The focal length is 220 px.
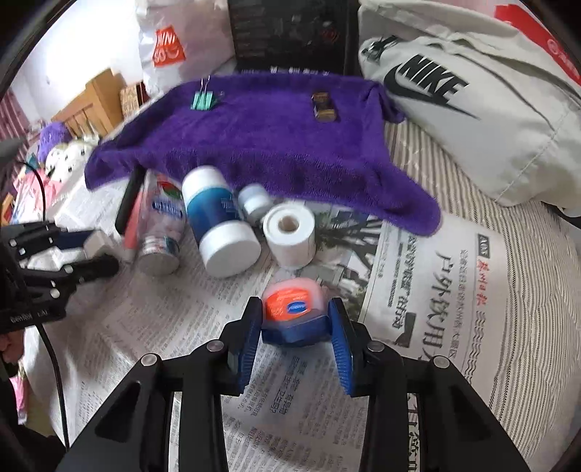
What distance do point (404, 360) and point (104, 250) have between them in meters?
0.208

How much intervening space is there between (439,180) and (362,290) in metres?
0.149

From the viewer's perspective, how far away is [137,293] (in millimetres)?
135

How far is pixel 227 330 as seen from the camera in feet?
0.286

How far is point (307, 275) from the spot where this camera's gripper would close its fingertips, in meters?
0.023

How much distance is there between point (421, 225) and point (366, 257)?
48mm

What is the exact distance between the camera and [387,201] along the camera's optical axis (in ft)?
0.466

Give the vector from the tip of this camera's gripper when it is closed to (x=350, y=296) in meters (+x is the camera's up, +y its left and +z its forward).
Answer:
(0.007, -0.033, 0.003)

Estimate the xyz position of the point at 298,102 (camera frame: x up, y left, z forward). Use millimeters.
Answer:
(193, -4, 254)

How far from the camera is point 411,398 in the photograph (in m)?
0.097

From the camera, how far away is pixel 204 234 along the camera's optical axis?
122mm

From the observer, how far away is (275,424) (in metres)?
0.090

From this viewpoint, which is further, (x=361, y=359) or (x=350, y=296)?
(x=350, y=296)

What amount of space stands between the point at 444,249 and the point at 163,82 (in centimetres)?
53.6

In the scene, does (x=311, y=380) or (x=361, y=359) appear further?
(x=311, y=380)

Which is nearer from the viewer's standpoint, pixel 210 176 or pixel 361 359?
pixel 361 359

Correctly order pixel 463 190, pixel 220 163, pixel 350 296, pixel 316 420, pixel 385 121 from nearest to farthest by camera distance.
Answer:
pixel 316 420 → pixel 350 296 → pixel 220 163 → pixel 463 190 → pixel 385 121

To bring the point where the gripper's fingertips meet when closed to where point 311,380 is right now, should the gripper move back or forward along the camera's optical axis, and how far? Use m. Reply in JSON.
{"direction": "back", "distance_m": 0.023}

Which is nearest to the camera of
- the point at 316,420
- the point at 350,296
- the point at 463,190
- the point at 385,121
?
the point at 316,420

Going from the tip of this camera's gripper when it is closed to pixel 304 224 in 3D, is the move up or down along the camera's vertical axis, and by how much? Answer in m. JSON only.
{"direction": "up", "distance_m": 0.049}

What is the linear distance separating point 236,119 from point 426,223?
0.239 metres

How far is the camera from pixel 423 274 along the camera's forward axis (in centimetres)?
13.3

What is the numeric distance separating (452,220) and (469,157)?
9.6cm

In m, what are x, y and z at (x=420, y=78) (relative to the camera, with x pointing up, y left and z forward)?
(0.196, -0.145, 0.173)

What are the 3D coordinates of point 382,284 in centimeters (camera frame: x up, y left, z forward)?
(-2.3, -5.6, 13.4)

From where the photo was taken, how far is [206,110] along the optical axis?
26.3cm

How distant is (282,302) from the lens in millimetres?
112
